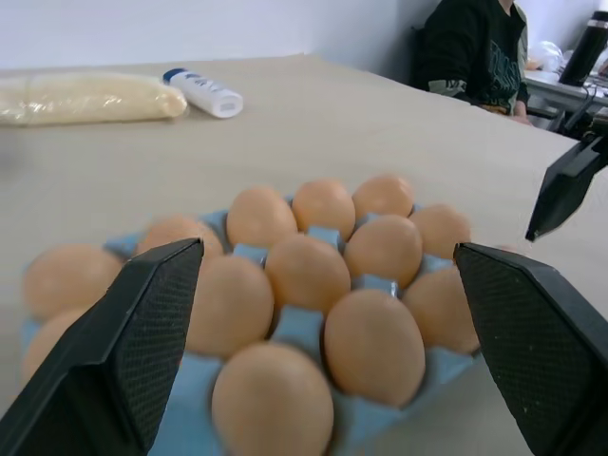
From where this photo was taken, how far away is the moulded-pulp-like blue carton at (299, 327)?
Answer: about 15.3 cm
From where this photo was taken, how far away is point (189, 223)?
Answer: about 17.8 cm
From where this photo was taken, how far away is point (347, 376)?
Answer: about 14.0 cm
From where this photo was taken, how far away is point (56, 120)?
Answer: about 36.4 cm
